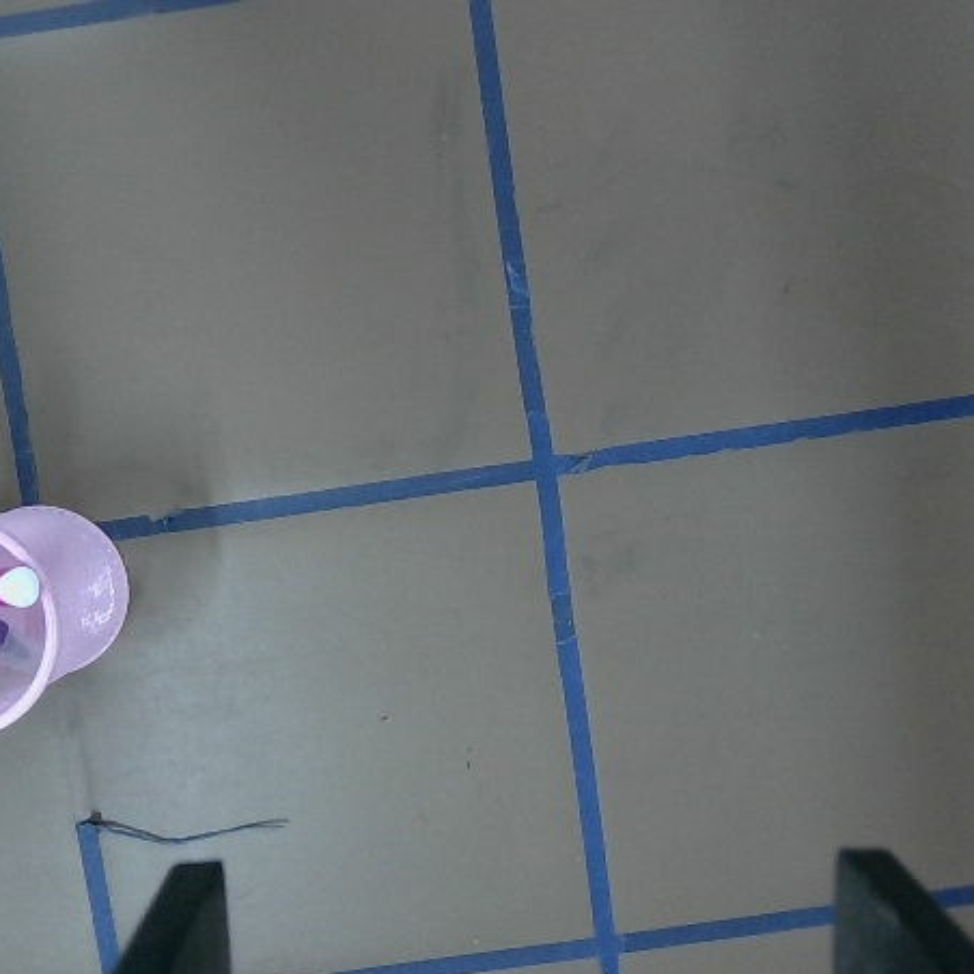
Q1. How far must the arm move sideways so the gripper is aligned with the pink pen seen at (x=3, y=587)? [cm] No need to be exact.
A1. left by 18 centimetres

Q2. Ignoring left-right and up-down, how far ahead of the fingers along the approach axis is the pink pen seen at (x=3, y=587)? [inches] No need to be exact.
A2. about 8 inches

